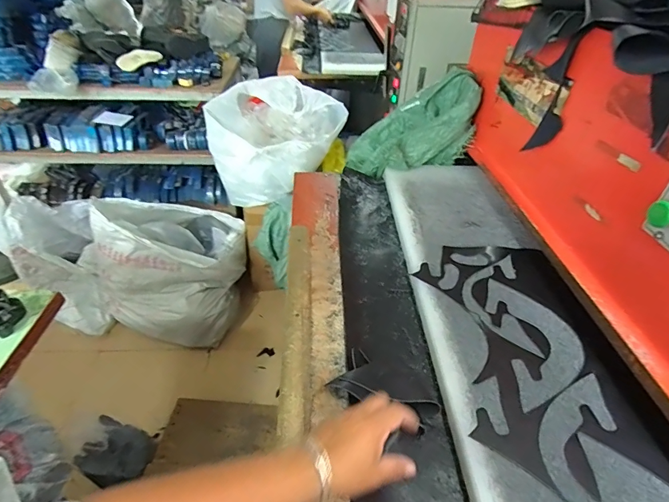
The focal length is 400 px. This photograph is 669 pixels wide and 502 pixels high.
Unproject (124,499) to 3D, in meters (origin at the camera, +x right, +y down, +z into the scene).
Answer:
(-0.170, 0.201, 0.324)

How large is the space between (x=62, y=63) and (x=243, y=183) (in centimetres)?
84.7

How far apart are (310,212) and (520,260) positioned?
17.91 inches

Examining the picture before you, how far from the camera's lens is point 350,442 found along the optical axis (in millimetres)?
402

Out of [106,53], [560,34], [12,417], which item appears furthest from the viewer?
[106,53]

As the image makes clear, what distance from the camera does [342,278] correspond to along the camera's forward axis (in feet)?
2.511

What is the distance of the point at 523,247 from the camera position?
2.657 ft

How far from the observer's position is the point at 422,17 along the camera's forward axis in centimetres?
135.2

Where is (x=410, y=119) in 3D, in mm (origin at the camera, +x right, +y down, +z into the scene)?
(217, -374, 1141)

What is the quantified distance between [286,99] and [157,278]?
0.935m

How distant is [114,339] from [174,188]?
2.526 feet

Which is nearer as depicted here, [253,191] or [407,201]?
[407,201]

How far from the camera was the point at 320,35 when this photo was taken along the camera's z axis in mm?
2470

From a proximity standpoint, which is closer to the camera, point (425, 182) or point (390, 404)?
point (390, 404)

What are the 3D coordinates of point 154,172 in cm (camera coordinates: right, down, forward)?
(-96.2, -41.9, 213.8)

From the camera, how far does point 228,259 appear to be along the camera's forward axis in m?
1.829

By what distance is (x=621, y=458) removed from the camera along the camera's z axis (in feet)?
1.621

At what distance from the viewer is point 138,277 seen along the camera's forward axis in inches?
66.61

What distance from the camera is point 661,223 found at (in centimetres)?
49.7

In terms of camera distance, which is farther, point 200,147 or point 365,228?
point 200,147

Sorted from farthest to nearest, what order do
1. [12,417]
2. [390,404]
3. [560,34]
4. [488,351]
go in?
[12,417]
[560,34]
[488,351]
[390,404]

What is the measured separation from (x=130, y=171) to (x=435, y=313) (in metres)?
1.848

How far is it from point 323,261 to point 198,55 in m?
1.572
